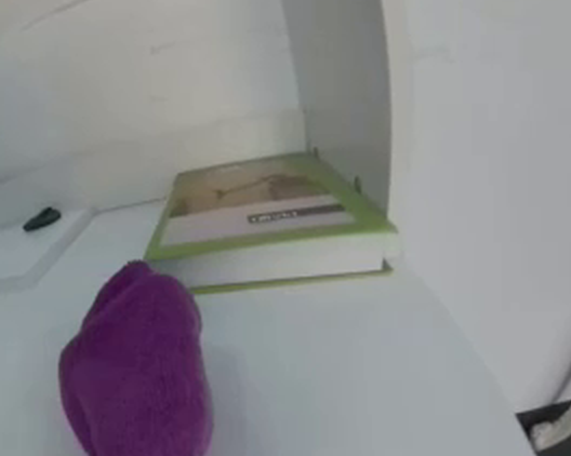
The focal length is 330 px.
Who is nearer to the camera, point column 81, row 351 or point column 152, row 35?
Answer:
point column 81, row 351
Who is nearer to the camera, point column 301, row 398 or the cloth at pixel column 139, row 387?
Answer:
cloth at pixel column 139, row 387
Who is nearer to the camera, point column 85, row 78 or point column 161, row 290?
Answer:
point column 161, row 290
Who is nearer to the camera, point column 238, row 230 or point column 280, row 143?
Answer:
point column 238, row 230
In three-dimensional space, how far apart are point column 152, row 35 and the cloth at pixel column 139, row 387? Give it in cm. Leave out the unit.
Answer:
41.8
